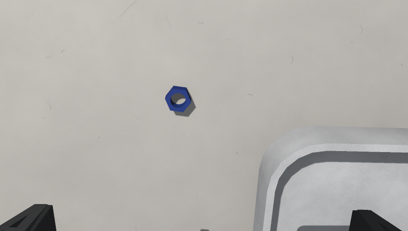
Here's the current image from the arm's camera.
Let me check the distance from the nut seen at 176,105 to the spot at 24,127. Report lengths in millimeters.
113mm.

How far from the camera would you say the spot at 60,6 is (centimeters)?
22.6cm.

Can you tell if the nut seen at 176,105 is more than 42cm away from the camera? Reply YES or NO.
NO.

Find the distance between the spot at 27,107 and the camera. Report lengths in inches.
9.8in.

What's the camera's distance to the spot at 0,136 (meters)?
0.255m.

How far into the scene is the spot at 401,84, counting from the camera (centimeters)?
25.0cm.

